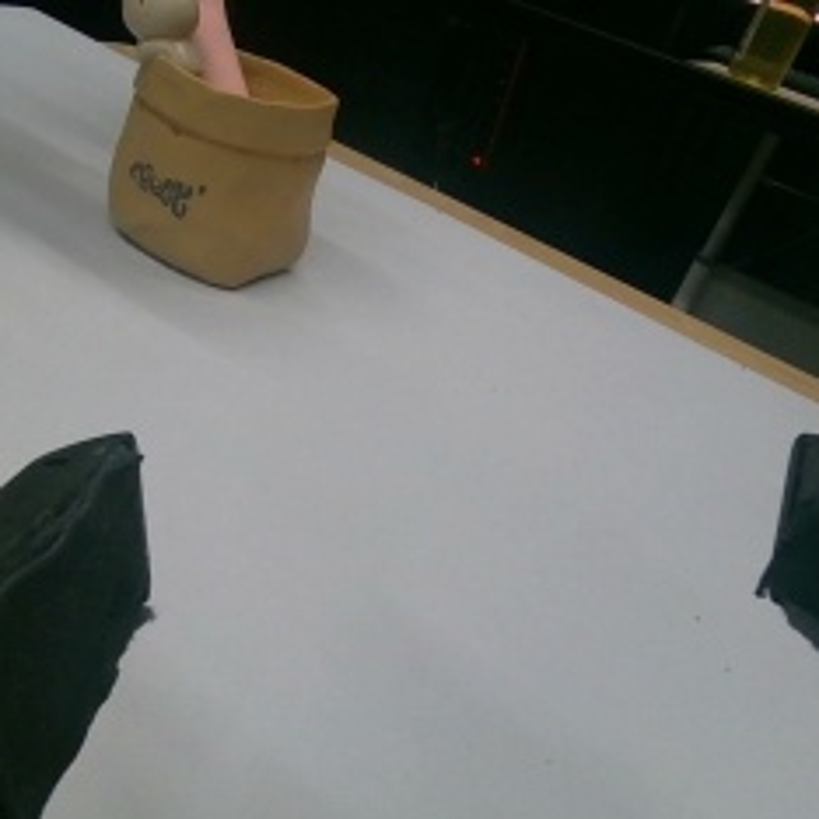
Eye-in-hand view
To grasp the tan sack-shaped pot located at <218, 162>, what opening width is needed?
About 0.077 metres.
